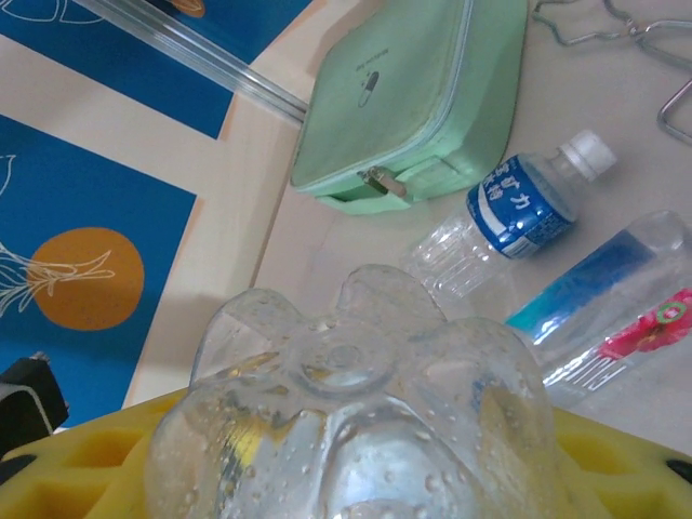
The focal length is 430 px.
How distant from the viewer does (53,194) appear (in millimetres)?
625

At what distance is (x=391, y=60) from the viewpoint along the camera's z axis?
0.416 metres

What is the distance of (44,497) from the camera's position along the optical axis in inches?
2.35

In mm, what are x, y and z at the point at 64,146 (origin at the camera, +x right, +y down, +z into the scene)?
(-420, -170, 632)

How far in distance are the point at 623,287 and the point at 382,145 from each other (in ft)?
0.737

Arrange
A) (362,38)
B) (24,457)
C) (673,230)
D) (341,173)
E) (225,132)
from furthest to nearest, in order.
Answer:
1. (225,132)
2. (362,38)
3. (341,173)
4. (673,230)
5. (24,457)

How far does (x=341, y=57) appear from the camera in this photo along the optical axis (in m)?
0.514

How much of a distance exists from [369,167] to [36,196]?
1.711ft

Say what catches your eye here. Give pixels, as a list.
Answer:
- clear packet [611, 303]

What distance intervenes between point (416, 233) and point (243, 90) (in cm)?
51.8

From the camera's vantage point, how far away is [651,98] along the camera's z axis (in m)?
0.285

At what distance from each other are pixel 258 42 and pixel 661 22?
56.5cm

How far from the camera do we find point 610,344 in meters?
0.214

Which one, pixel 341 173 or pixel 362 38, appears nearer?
pixel 341 173

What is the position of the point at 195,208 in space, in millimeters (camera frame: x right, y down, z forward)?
(-260, -90, 742)

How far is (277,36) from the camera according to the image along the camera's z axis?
2.165 feet

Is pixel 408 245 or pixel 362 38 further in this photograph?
pixel 362 38

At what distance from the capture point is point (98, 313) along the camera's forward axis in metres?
0.657
